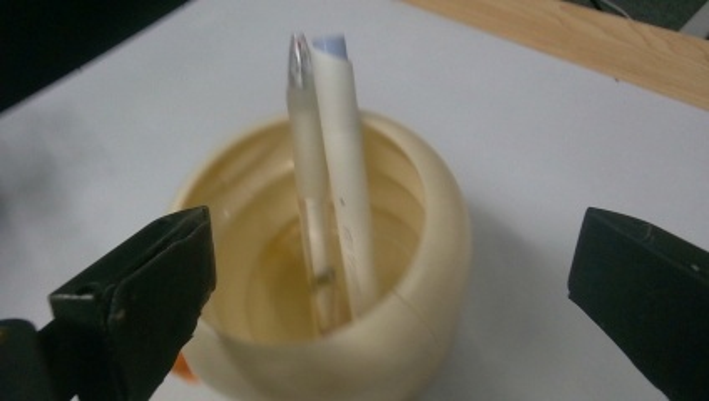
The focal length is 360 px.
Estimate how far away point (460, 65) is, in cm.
27.3
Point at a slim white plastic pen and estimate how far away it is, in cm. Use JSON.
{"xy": [340, 122], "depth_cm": 11.4}
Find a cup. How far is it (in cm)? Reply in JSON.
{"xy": [260, 355], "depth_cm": 8.9}
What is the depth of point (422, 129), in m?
0.246
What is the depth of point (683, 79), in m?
0.258
